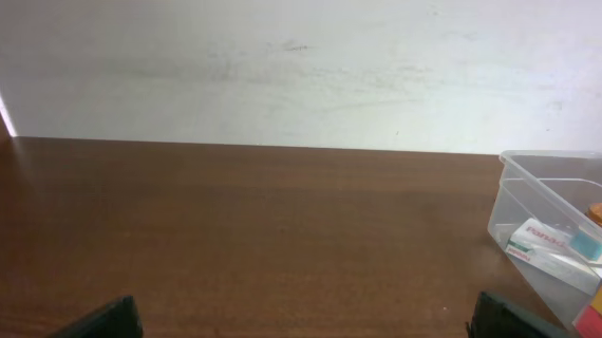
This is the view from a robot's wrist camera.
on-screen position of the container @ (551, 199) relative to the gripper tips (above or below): above
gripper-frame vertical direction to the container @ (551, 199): down
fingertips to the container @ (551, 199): 12.6 inches
